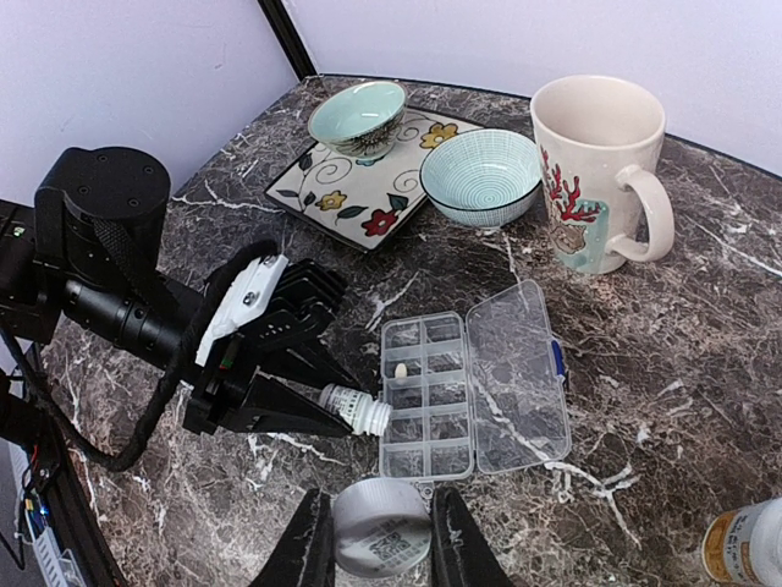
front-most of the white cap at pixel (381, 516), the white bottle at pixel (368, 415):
white cap
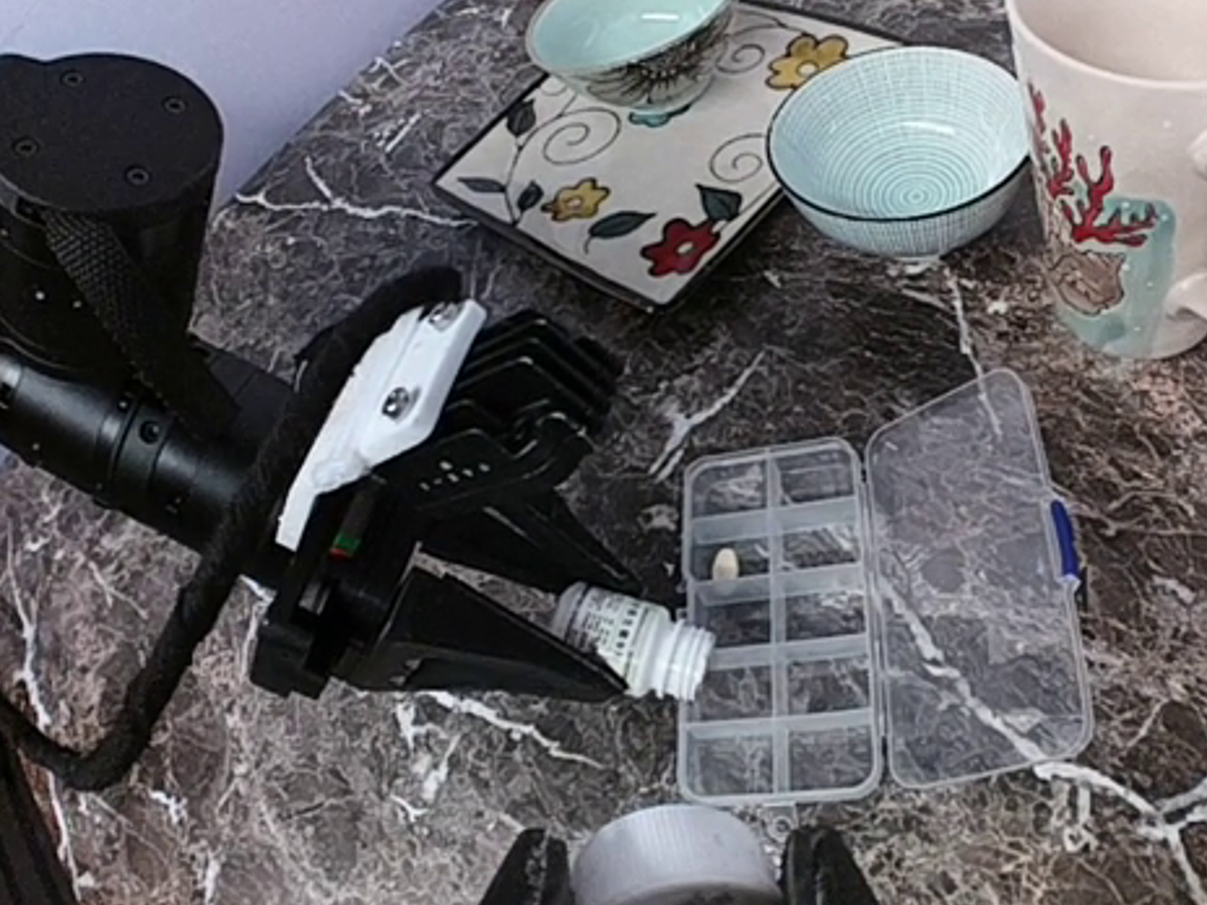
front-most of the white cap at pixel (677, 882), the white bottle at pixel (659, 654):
white cap
